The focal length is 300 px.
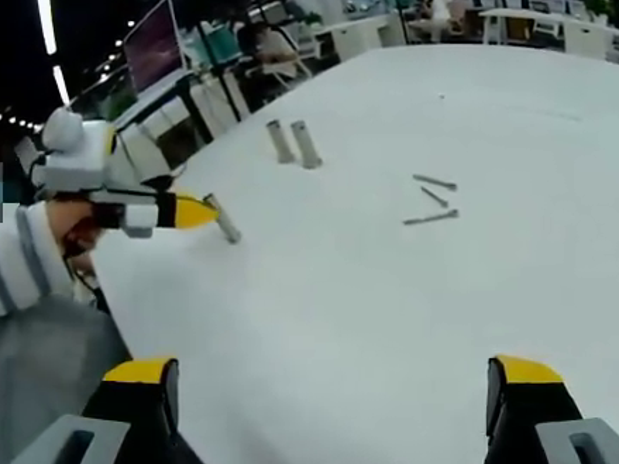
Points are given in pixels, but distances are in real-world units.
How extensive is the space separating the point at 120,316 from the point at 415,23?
4549mm

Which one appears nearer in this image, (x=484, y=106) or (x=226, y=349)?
(x=226, y=349)

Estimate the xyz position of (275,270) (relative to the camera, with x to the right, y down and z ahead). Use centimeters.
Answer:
(-3.2, 3.6, 27.9)

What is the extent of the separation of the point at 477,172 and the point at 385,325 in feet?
0.662

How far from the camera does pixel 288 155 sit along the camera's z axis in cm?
43.8

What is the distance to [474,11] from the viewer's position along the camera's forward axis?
3.274 m

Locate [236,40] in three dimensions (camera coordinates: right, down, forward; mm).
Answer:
(-504, -1276, 1658)

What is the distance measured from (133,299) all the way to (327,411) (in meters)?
0.280

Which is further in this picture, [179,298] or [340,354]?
[179,298]

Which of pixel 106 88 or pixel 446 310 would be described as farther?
pixel 106 88

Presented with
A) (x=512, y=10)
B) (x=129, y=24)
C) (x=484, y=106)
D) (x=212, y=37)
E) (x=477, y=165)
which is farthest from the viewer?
(x=129, y=24)

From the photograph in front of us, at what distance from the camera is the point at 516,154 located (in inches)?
11.19

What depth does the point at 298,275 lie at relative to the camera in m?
0.264

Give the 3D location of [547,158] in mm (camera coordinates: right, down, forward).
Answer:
(276, -86, 259)

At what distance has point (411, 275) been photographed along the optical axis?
223mm

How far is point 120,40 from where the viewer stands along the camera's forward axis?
141.68 inches

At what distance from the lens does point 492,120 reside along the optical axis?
1.168 feet

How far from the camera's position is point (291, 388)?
186 millimetres

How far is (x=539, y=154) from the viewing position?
26.9 centimetres

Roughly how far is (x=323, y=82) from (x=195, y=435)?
0.841 metres

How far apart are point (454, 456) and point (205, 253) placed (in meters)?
0.317

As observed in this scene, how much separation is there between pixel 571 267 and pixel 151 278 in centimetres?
44.2

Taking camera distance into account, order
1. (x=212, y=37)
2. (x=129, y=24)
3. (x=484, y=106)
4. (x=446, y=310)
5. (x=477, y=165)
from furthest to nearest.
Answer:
(x=129, y=24) → (x=212, y=37) → (x=484, y=106) → (x=477, y=165) → (x=446, y=310)
